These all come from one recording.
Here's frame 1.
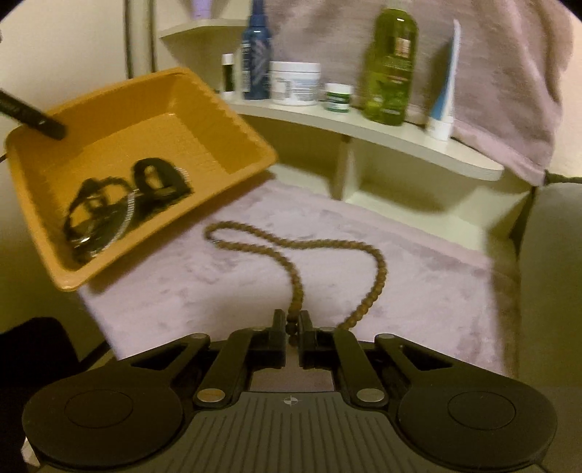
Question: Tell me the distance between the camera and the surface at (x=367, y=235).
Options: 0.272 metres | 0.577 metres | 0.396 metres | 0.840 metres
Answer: 0.272 metres

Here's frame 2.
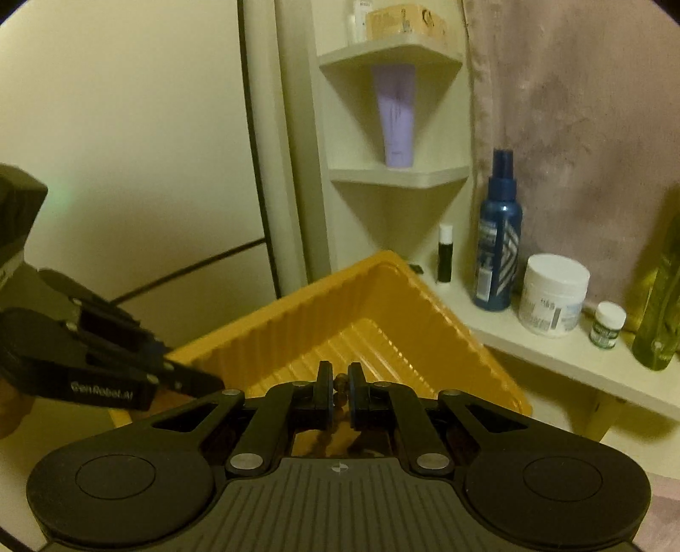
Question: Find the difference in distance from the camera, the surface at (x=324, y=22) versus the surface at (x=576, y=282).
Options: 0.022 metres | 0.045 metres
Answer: 0.045 metres

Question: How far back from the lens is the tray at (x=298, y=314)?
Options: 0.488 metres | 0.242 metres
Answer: 0.242 metres

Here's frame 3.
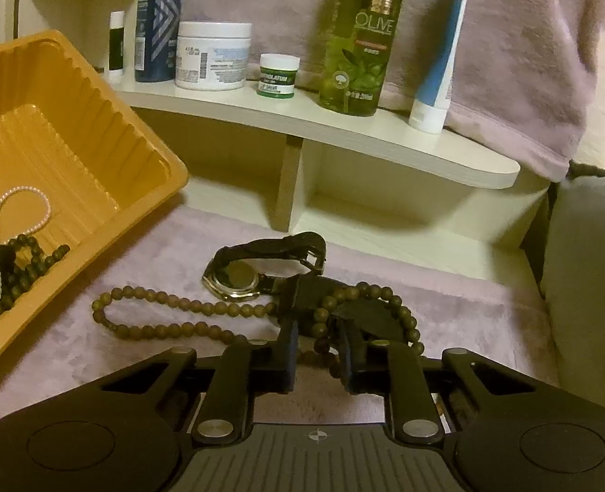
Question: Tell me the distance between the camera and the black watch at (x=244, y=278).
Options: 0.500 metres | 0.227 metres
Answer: 0.227 metres

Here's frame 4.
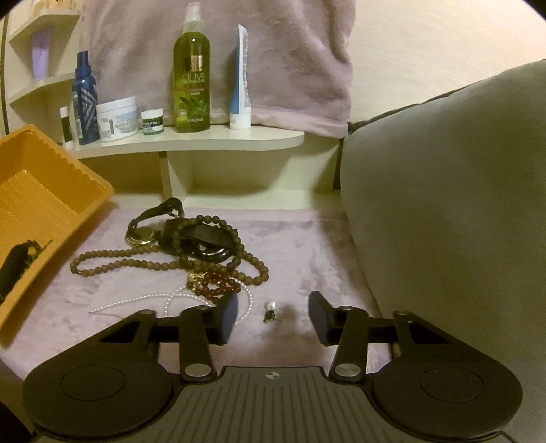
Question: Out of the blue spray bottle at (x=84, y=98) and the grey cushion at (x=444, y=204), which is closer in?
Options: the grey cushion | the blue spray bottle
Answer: the grey cushion

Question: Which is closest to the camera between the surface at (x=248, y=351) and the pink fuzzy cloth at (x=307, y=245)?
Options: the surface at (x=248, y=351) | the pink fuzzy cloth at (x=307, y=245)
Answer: the surface at (x=248, y=351)

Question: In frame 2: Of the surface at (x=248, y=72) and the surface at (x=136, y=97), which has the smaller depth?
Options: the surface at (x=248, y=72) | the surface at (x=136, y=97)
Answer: the surface at (x=136, y=97)

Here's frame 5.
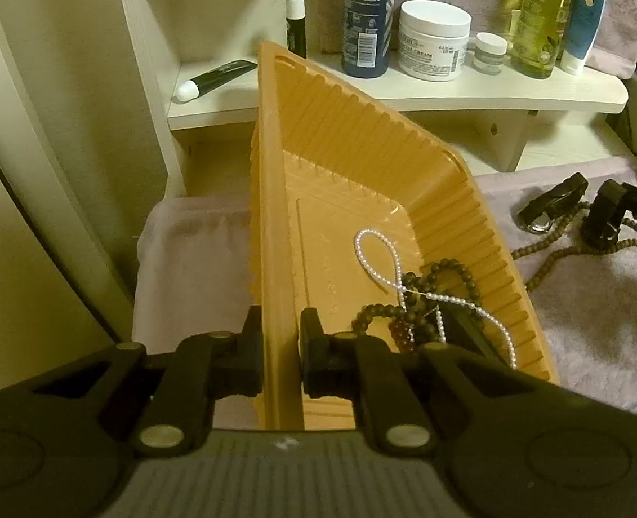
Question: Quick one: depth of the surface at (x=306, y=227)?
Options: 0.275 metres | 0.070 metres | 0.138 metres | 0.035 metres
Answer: 0.275 metres

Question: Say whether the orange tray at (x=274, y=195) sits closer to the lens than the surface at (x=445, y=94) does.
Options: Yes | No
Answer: Yes

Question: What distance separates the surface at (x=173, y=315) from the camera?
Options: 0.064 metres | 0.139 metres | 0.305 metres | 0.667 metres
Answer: 0.305 metres

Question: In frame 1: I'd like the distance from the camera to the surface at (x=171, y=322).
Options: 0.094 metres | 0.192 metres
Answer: 0.192 metres

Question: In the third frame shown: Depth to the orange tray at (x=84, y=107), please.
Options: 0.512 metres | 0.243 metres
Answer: 0.243 metres

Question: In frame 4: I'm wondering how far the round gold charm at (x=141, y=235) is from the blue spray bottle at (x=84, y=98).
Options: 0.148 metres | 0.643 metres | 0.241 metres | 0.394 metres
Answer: 0.241 metres

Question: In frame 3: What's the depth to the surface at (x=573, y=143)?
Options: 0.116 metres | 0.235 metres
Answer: 0.235 metres

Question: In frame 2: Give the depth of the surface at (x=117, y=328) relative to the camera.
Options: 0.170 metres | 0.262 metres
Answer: 0.170 metres

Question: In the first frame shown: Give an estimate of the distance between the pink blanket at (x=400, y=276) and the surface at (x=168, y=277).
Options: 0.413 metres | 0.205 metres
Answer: 0.205 metres

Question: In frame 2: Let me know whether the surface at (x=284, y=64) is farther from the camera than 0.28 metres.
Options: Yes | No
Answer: Yes

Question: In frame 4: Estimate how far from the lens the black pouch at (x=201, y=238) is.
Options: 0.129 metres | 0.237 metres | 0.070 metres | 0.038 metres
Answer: 0.237 metres

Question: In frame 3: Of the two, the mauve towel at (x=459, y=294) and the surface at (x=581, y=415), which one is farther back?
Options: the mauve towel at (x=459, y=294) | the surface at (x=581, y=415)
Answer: the mauve towel at (x=459, y=294)

